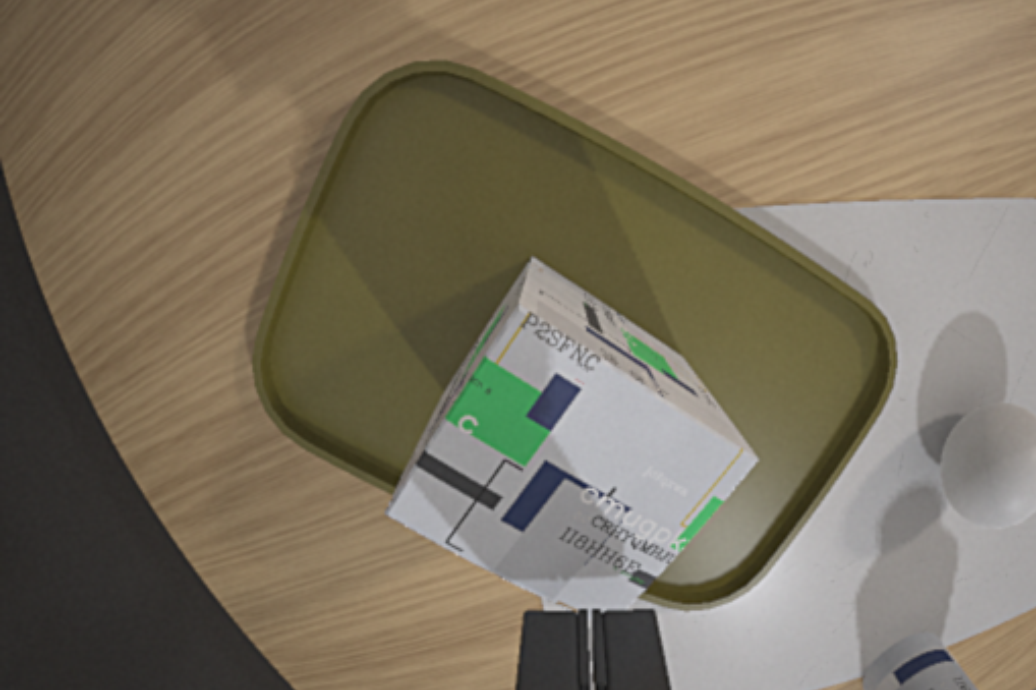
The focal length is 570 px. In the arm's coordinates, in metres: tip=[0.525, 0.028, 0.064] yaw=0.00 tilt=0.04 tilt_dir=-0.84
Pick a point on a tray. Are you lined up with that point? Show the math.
Tray: at (611, 226)
Spot straight below the gripper: (586, 596)
Offset right in the picture ~ 0.013 m
Offset up in the picture ~ 0.084 m
Picture right, in the arm's axes = (cos(yaw), sin(yaw)) = (cos(0.00), sin(0.00)) = (1.000, 0.000)
Picture up, in the arm's axes = (-sin(yaw), cos(yaw)) = (0.000, 1.000)
Move = offset right * picture right + offset up * picture up = 0.013 * (1.000, 0.000) + 0.084 * (0.000, 1.000) = (0.013, 0.084) m
Goal = tip + move = (0.525, 0.028) + (0.013, 0.084) = (0.538, 0.112) m
Distance to move = sqrt(0.013**2 + 0.084**2) = 0.085 m
Lined up (within 0.02 m)? 0.085 >= 0.02, so no
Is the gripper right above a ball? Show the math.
Ball: at (998, 465)
Spot straight below the gripper: (586, 596)
Offset right in the picture ~ 0.169 m
Offset up in the picture ~ 0.001 m
Picture right, in the arm's axes = (cos(yaw), sin(yaw)) = (cos(0.00), sin(0.00)) = (1.000, 0.000)
Picture up, in the arm's axes = (-sin(yaw), cos(yaw)) = (0.000, 1.000)
Move = offset right * picture right + offset up * picture up = 0.169 * (1.000, 0.000) + 0.001 * (0.000, 1.000) = (0.169, 0.001) m
Goal = tip + move = (0.525, 0.028) + (0.169, 0.001) = (0.694, 0.029) m
Distance to move = sqrt(0.169**2 + 0.001**2) = 0.169 m
Lined up (within 0.02 m)? 0.169 >= 0.02, so no
